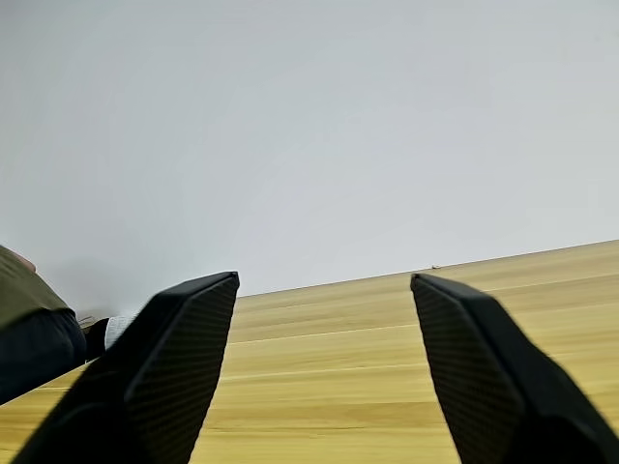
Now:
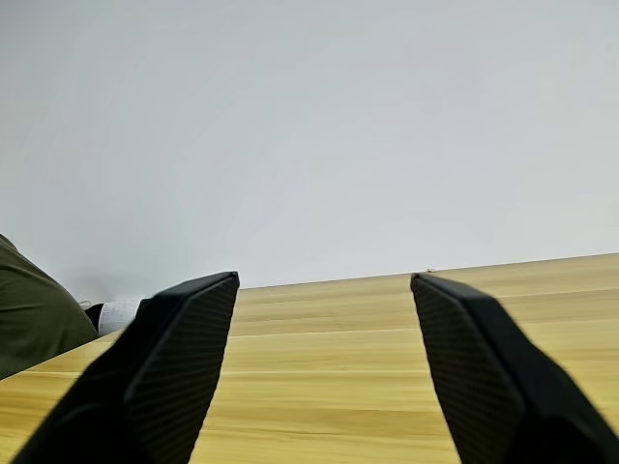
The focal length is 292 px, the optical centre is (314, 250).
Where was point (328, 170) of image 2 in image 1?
[328, 174]
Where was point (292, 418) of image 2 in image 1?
[313, 414]
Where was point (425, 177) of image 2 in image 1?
[423, 176]
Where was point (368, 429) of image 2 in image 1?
[388, 420]
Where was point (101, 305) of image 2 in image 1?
[106, 321]
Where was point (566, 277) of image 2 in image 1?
[567, 267]
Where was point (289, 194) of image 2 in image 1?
[291, 200]
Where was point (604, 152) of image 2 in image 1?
[597, 143]
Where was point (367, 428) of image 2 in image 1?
[387, 419]
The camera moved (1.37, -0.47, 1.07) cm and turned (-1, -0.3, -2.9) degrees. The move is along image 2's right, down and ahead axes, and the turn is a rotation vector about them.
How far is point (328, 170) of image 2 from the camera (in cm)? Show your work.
Match in image 1: (328, 174)
Lens distortion: small
Without the rotation = (328, 174) rotated by (1, 0.3, 2.9) degrees = (334, 169)
Disparity in x = 334 − 328 = 6 px, too small to triangulate
Depth ≈ 70.4 cm
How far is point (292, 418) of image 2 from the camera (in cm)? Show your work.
Match in image 1: (313, 414)
Lens distortion: small
Without the rotation = (313, 414) rotated by (1, 0.3, 2.9) degrees = (306, 407)
Disparity in x = 306 − 292 = 14 px
Pixels from centre = 306 − 314 = -8 px
Depth = (focal length × move right − pixels from centre × move ahead) / disparity = (292 × 1.37 − (-8) × 1.07) / 14 = (400.04 − (-8.56)) / 14 = 408.6 / 14 = 29.2 cm
